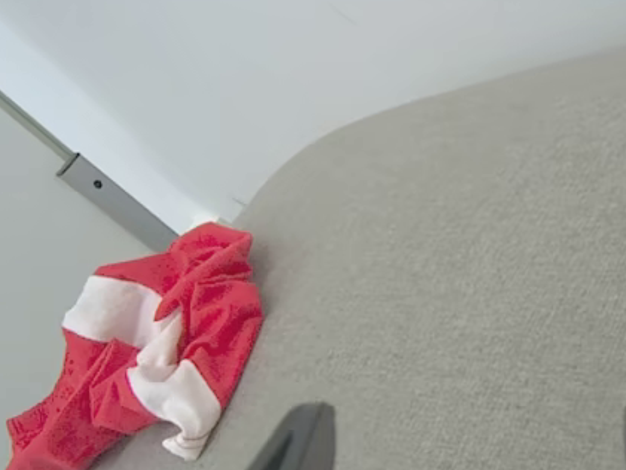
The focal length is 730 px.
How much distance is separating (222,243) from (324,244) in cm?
10.1

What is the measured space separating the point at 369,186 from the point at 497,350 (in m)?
0.21

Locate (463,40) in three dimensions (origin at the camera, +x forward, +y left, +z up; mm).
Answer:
(676, -132, 168)

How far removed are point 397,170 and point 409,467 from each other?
0.23 m

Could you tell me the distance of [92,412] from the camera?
43.5 centimetres

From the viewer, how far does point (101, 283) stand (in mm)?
467

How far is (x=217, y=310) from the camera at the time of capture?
16.69 inches

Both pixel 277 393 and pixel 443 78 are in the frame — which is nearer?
pixel 277 393

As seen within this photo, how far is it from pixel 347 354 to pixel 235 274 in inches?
5.45

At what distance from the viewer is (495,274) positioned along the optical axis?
29.3cm

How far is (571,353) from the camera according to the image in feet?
0.76

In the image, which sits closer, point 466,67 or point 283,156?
point 466,67

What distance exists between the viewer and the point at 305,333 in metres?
0.38

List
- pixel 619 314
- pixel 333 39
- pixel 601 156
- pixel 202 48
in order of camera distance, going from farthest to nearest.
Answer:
1. pixel 202 48
2. pixel 333 39
3. pixel 601 156
4. pixel 619 314

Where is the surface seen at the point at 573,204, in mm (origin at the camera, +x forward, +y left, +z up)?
(291, -103, 15)

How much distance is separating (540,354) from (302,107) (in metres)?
0.68

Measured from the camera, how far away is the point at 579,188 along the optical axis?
0.974 feet

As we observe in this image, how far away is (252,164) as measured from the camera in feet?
3.46

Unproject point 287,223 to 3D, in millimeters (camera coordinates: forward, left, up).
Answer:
(520, 15, 7)

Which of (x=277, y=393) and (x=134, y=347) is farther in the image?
(x=134, y=347)

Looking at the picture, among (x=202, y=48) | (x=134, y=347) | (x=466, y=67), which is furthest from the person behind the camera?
(x=202, y=48)

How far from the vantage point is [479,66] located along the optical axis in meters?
0.68

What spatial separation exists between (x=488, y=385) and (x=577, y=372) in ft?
0.12
